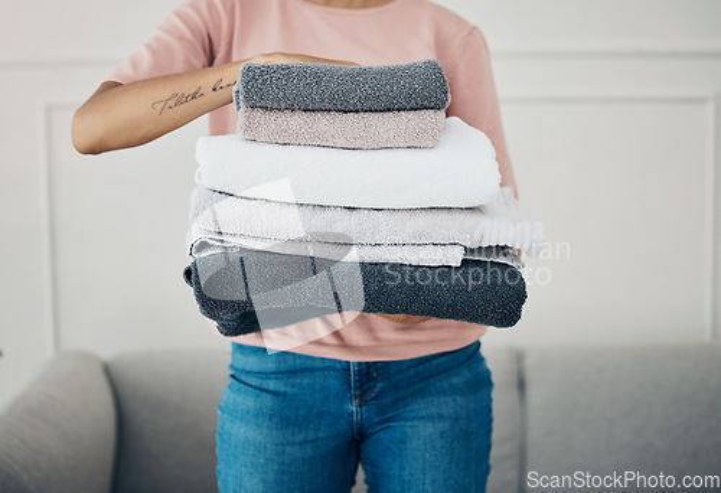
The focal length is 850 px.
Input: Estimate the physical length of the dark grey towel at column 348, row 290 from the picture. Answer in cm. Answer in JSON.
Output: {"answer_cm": 37.9}
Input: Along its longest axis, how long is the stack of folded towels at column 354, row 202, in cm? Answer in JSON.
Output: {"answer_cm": 38.1}
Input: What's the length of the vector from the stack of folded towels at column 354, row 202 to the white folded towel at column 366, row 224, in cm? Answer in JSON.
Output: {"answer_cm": 3.0}
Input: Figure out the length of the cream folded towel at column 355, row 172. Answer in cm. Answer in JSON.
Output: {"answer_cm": 32.2}
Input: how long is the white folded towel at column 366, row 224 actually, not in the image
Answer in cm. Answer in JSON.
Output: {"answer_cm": 38.8}
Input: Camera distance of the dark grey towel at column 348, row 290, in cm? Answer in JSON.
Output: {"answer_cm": 94.8}
